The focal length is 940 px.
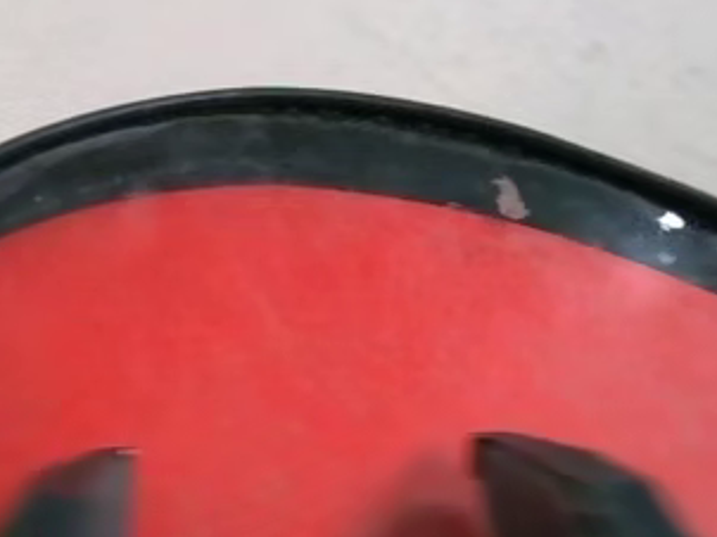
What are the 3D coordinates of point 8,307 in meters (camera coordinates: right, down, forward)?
(-0.046, 0.005, 0.119)

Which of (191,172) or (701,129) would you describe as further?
(701,129)

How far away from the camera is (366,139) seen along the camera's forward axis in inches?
6.03

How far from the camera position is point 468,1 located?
0.237 meters

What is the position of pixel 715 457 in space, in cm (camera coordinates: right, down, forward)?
(4.6, 2.5, 12.8)

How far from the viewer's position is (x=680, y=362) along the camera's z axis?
137mm

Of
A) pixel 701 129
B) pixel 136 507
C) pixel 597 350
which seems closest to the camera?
pixel 136 507

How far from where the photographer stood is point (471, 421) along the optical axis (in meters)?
0.124

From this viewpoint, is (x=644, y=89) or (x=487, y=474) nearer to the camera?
(x=487, y=474)

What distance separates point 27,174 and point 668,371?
0.096 meters

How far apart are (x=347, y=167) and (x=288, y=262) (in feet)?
0.073

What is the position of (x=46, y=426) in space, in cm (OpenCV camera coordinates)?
(-3.8, 1.9, 10.9)

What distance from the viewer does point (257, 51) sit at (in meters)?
0.204

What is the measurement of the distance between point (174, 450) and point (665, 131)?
0.470 feet

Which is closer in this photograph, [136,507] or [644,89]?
[136,507]

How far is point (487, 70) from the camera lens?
216mm

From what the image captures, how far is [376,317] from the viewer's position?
0.132m

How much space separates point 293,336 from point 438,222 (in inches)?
1.27

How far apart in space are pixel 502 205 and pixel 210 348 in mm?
54

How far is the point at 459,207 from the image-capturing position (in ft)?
0.487

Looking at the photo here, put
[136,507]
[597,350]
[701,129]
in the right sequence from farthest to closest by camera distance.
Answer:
1. [701,129]
2. [597,350]
3. [136,507]

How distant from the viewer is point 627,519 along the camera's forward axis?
86 mm

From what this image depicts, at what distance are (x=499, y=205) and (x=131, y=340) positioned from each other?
62 mm
